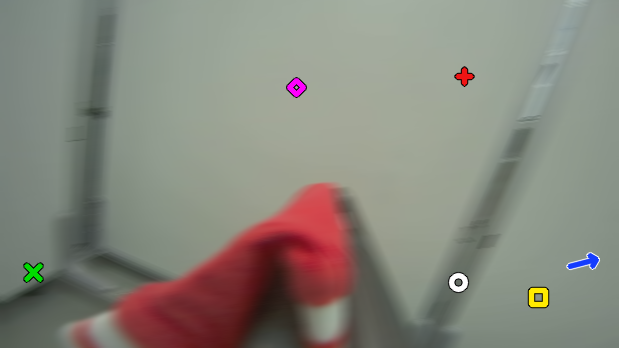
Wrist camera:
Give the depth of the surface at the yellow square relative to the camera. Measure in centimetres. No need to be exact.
59
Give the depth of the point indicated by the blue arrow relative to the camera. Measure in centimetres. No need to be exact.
55
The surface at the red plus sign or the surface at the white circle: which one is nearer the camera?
surface at the red plus sign
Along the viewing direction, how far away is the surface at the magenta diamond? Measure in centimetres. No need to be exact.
61
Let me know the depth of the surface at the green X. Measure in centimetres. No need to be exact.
63
